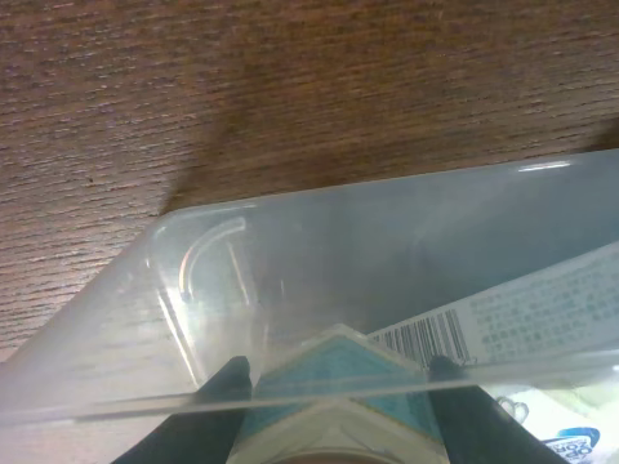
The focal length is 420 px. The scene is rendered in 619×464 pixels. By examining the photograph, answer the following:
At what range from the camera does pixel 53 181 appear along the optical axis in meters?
0.111

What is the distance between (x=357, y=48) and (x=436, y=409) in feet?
0.246

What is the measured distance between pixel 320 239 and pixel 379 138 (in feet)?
0.101

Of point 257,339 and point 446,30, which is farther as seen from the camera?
point 257,339

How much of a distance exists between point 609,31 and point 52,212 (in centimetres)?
14.0

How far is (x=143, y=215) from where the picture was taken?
11.4 centimetres

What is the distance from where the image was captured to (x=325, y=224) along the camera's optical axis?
0.110 meters

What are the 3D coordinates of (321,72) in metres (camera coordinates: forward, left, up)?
(0.093, -0.003, 0.035)

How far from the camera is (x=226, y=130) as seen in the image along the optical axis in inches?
3.96

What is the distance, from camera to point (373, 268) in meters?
0.112

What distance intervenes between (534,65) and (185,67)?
7.7cm

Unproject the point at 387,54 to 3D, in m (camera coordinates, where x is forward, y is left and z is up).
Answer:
(0.090, -0.017, 0.038)

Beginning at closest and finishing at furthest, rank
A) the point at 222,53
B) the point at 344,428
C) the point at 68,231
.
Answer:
the point at 344,428, the point at 222,53, the point at 68,231

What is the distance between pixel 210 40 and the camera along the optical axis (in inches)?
3.61

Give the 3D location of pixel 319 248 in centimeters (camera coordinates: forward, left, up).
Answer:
(11.3, -0.3, -0.4)

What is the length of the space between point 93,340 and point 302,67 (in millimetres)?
106

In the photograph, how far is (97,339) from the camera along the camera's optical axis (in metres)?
0.136

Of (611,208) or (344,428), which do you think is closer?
(344,428)

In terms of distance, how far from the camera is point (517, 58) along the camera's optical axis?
8.7 cm

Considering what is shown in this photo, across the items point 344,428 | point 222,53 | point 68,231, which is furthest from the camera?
point 68,231

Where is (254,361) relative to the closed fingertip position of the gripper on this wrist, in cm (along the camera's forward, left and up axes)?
(3.5, 2.4, -0.6)

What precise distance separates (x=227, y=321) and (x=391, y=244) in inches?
2.13

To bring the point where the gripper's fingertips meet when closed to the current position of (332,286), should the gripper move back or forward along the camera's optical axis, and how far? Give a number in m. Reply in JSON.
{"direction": "forward", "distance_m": 0.021}

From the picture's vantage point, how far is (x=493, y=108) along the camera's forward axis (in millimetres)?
93

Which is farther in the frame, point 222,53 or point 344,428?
point 222,53

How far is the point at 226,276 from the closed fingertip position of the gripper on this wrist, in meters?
0.045

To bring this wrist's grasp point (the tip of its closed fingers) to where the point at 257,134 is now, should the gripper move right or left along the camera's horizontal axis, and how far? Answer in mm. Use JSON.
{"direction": "left", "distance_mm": 19}
